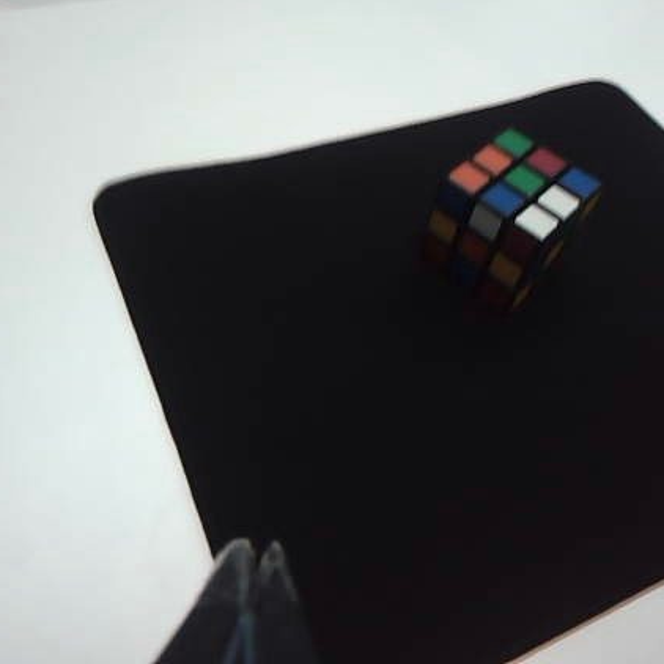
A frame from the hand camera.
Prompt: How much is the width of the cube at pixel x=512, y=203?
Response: 6.8 cm

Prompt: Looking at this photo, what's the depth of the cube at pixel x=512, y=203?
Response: 33.0 cm

